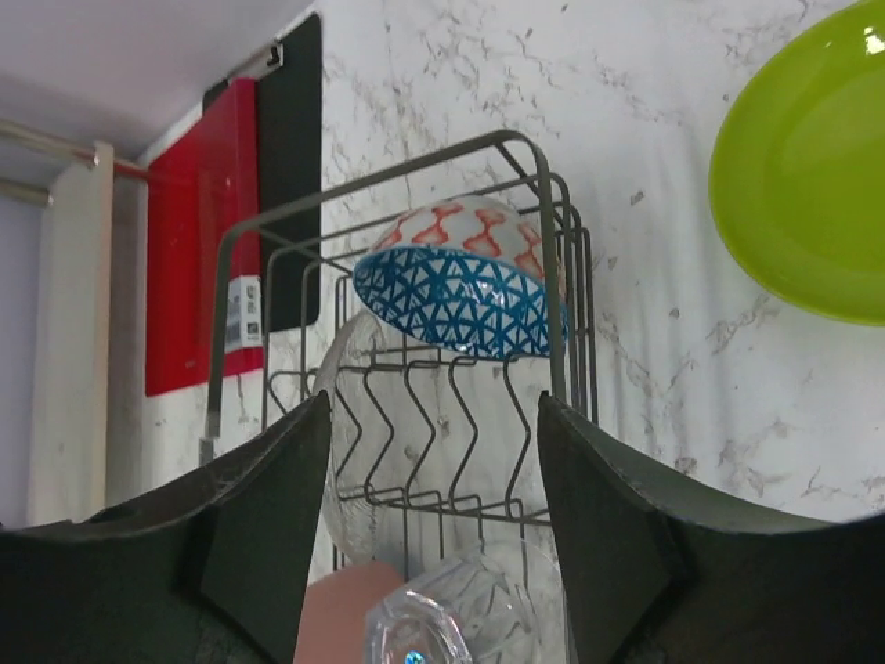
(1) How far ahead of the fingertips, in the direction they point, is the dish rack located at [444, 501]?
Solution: Roughly 0.075m.
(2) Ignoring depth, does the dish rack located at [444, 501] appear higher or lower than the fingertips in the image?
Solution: The dish rack located at [444, 501] is lower in the image.
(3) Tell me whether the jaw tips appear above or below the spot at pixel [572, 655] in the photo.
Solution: The jaw tips appear above the spot at pixel [572, 655] in the photo.
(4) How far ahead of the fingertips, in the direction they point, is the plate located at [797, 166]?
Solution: Roughly 0.152m.
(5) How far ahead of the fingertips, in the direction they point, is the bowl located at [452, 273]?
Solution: Roughly 0.162m.
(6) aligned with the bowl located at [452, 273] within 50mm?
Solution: no
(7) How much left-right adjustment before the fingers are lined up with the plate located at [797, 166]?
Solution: It comes to 0.179m to the right.
